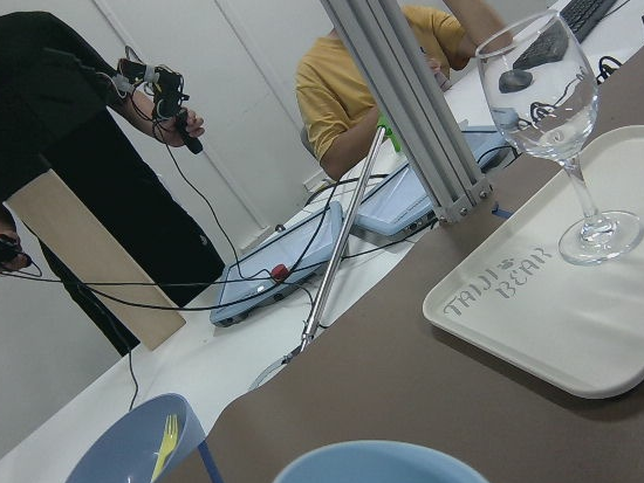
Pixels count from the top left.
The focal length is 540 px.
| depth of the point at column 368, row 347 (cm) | 52.8 |
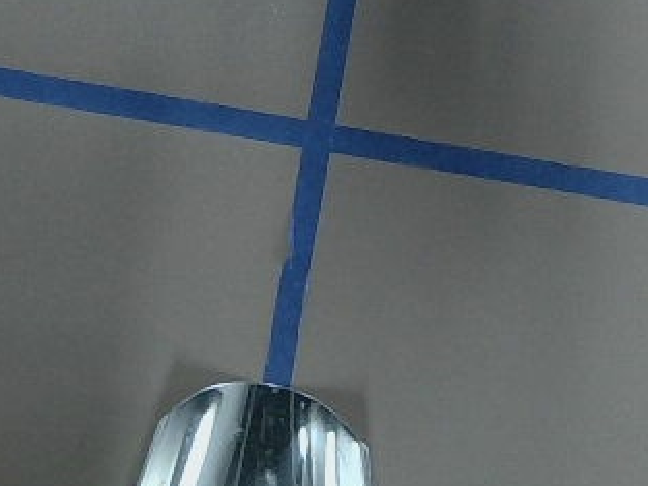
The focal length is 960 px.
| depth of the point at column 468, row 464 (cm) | 34.2 |
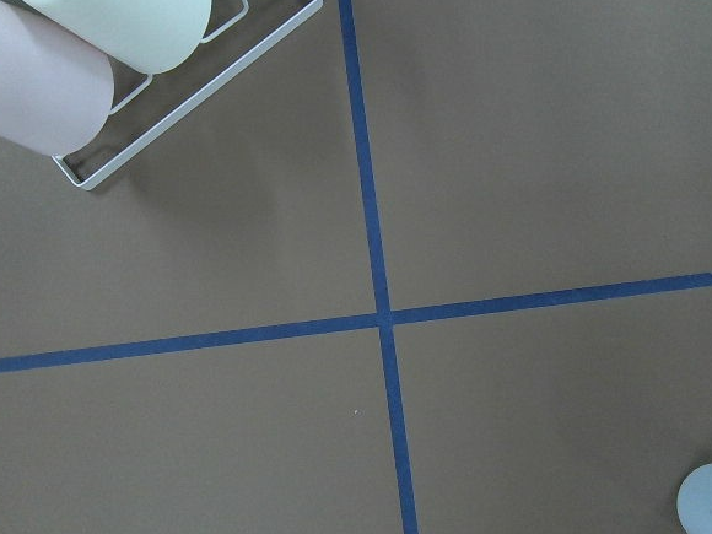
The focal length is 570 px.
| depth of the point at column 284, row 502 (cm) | 40.3 |
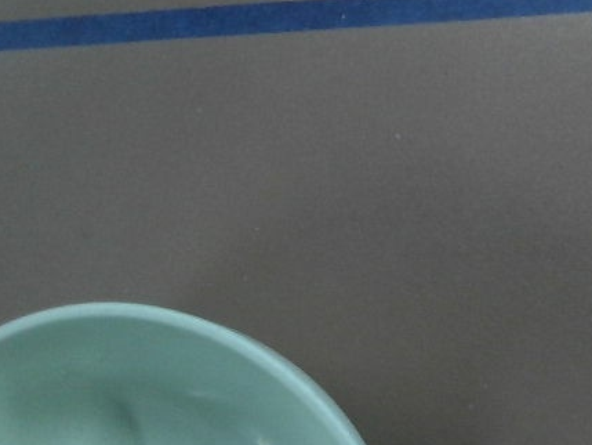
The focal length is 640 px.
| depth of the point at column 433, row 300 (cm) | 18.5 |
